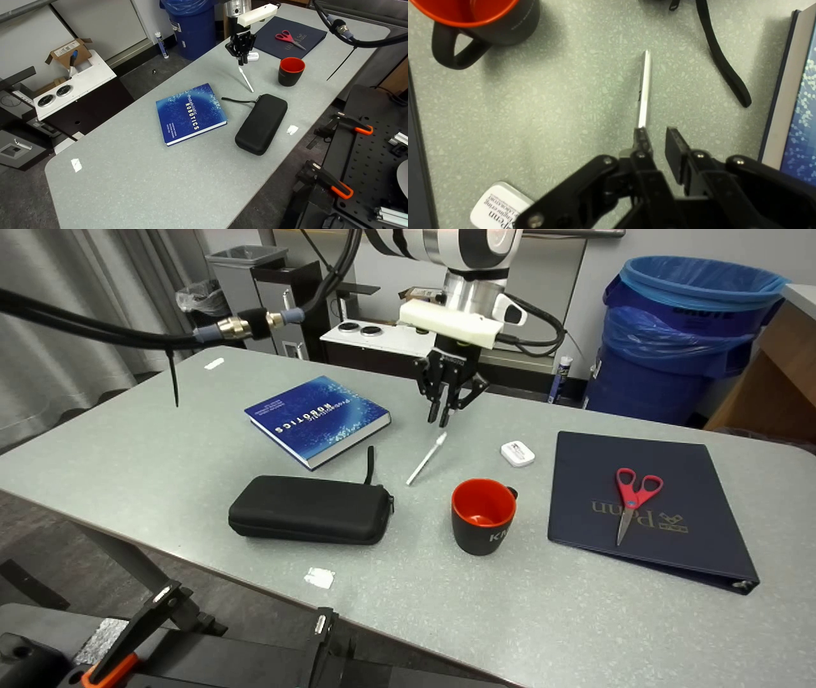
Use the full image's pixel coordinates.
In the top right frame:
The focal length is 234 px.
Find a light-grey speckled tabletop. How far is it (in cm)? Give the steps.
Pixel: (580, 98)
Edge pixels: (419, 115), (767, 111)
Span in the image = √((767 − 419)² + (115 − 111)²) = 348 px
Actual span ≈ 37.9 cm
Depth = focal length × actual span ÷ span in the image = 234 × 37.9 ÷ 348 = 25.5 cm
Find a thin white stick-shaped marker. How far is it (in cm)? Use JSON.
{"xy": [645, 85], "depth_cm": 24.9}
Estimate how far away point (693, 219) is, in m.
0.085
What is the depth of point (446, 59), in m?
0.179
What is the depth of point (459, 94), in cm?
24.2
